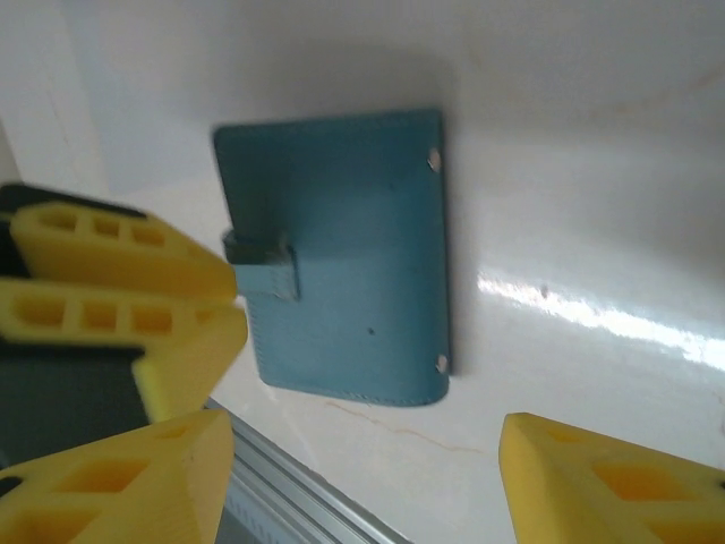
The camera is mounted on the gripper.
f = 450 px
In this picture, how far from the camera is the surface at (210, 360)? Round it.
0.12 m.

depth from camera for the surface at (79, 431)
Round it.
0.10 m.

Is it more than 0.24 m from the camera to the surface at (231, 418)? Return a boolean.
True

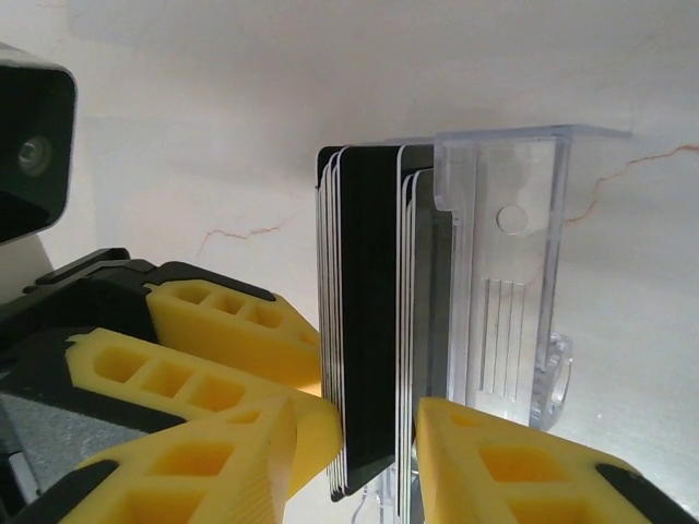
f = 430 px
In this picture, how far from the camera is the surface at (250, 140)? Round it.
0.25 m.

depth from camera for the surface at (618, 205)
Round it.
0.14 m.

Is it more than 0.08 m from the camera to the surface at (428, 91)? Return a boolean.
True

